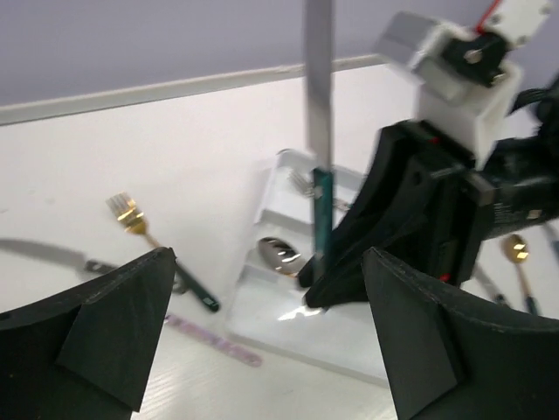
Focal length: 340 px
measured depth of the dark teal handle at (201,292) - 39.9 centimeters
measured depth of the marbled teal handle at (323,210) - 20.9 centimeters
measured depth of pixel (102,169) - 45.4 centimeters
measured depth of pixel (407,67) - 15.7 centimeters
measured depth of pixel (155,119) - 51.3 centimeters
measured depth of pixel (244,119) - 55.2 centimeters
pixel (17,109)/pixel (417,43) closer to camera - pixel (417,43)
